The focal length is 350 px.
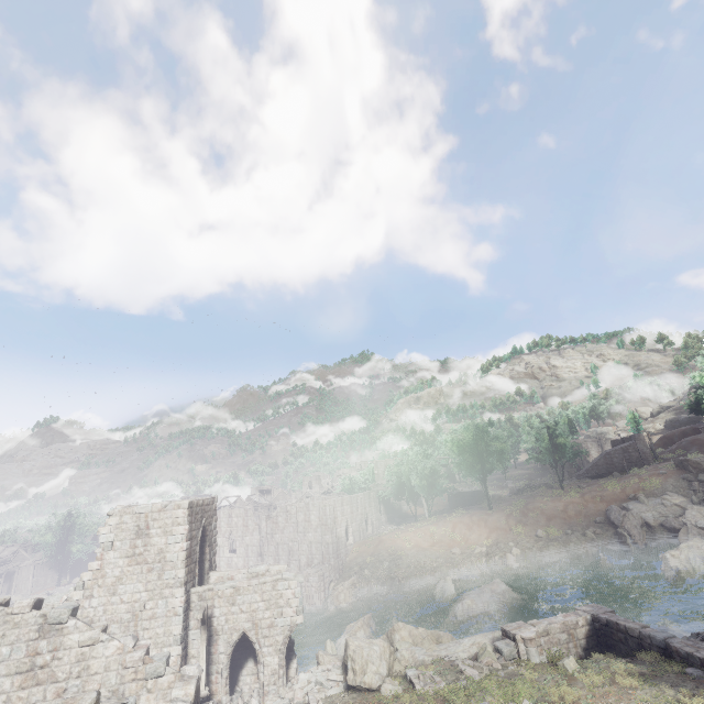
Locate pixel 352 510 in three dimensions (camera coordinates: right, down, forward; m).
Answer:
(0.08, 22.90, 50.72)

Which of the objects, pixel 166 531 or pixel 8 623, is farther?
pixel 166 531

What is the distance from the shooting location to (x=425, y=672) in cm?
1650

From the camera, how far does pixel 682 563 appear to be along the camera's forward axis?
2959 cm

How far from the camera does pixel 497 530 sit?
4475 centimetres

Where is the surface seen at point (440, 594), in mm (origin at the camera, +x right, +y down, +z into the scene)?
(8663, 23730, 34438)

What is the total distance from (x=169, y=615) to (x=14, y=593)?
7990 centimetres

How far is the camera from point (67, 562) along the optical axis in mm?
65875

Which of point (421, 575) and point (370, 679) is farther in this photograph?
point (421, 575)

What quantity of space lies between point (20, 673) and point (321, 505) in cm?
3424

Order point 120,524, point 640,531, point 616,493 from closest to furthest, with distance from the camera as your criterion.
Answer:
point 120,524
point 640,531
point 616,493

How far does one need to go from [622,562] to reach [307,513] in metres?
34.5

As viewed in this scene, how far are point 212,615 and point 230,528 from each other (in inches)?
1349

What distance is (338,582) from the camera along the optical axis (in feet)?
137

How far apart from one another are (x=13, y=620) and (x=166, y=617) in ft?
21.7

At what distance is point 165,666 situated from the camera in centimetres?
1379

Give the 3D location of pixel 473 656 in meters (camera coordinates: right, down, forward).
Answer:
(6.10, 15.27, 17.67)

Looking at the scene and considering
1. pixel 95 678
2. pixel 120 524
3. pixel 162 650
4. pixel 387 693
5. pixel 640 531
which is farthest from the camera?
pixel 640 531

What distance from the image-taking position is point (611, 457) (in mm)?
54469

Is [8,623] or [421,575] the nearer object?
[8,623]

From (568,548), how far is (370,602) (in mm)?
22733

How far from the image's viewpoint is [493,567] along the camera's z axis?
3847 cm

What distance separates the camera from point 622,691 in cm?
1328
